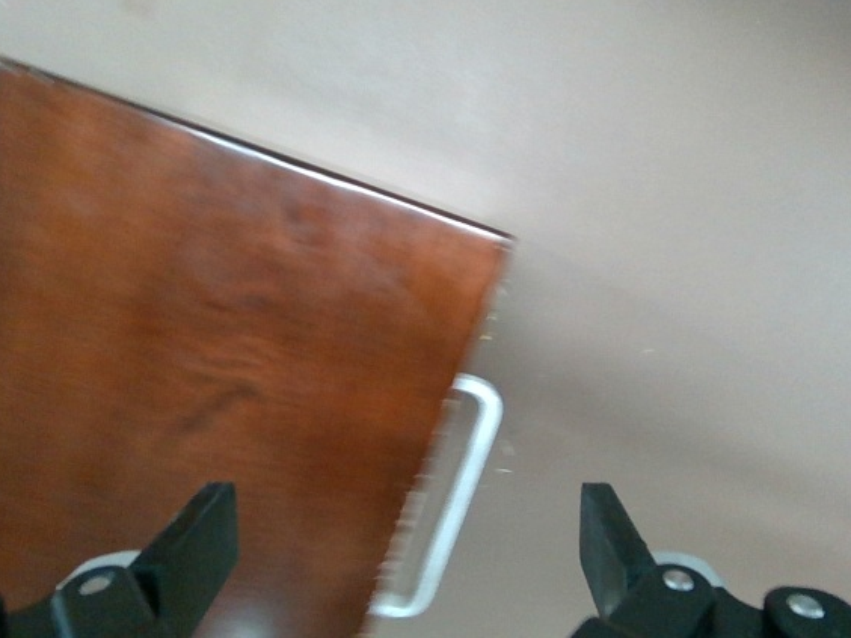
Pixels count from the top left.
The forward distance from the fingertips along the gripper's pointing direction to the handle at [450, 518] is 14 inches.
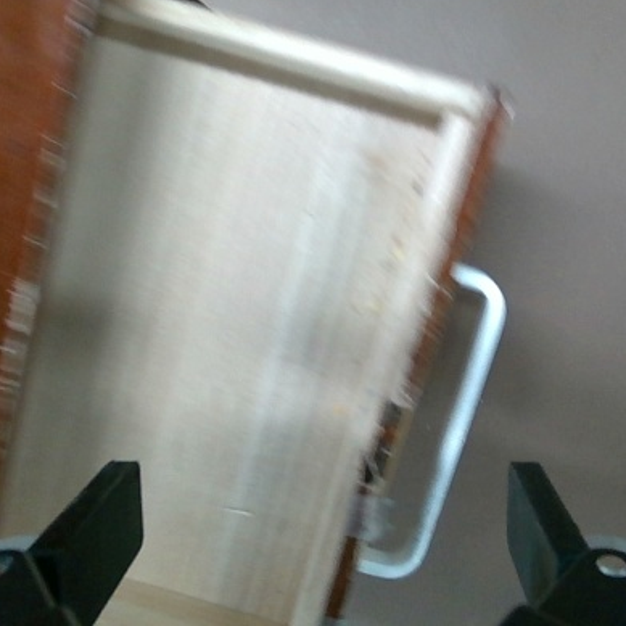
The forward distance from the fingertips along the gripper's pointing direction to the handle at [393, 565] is 6 inches.
